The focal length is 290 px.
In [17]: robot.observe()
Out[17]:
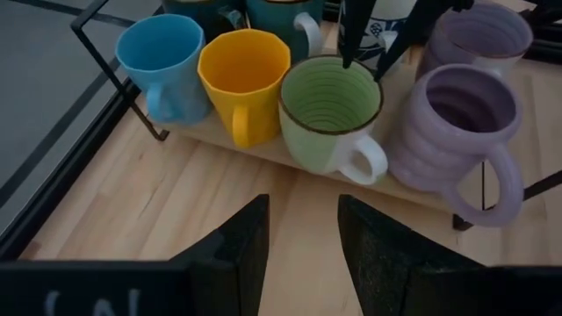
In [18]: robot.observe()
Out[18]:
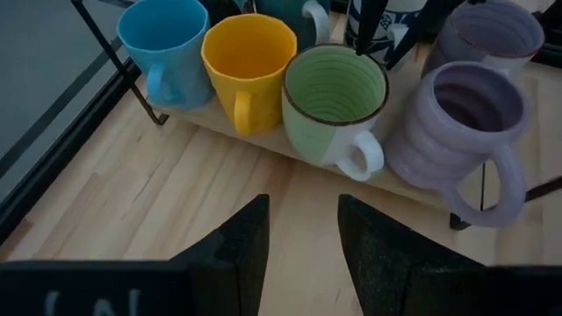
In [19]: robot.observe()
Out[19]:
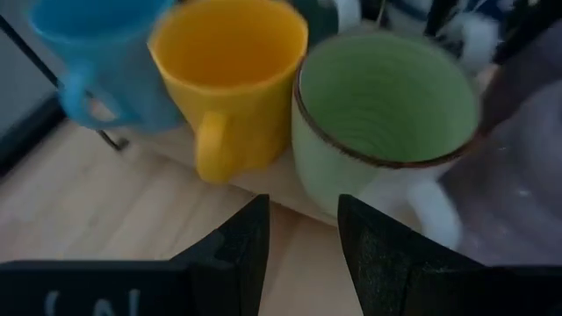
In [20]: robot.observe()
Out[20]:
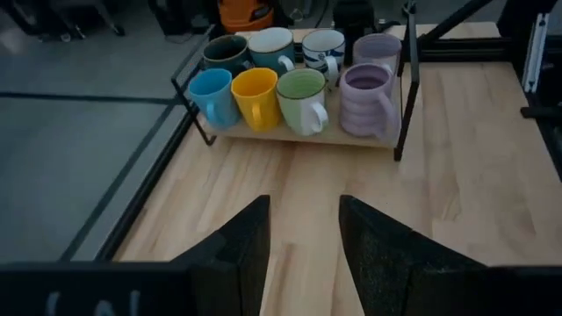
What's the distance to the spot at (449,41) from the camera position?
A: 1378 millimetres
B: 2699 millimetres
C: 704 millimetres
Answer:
C
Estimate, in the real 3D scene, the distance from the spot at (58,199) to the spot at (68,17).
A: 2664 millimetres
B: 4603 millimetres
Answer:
A
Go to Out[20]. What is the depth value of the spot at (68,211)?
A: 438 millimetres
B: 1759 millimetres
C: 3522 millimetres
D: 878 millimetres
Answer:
B
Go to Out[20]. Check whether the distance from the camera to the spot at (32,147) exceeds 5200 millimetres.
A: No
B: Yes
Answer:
A
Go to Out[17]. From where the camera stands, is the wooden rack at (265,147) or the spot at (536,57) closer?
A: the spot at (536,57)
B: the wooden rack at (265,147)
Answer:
B
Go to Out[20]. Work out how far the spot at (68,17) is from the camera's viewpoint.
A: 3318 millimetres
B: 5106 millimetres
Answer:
A
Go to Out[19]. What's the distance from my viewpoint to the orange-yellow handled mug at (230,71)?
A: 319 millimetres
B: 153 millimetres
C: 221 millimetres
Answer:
C
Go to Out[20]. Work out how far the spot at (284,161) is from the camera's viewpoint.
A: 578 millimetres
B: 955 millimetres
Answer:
A
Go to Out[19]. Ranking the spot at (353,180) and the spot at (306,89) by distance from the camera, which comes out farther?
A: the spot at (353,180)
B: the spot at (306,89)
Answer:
B
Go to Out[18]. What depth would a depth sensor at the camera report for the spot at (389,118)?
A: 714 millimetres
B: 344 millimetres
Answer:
B
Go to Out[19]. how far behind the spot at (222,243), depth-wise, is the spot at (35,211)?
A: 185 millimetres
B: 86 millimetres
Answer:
A
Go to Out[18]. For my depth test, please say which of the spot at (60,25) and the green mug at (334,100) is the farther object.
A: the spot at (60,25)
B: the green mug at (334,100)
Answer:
A
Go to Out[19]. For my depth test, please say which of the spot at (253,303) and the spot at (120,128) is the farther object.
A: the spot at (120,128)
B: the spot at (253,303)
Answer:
A
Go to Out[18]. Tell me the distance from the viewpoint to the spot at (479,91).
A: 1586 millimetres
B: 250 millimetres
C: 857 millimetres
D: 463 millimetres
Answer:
B
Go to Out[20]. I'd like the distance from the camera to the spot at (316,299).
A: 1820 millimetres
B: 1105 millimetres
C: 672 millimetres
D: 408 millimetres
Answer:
D
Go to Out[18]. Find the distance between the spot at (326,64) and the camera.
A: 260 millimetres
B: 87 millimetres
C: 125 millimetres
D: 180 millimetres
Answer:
A
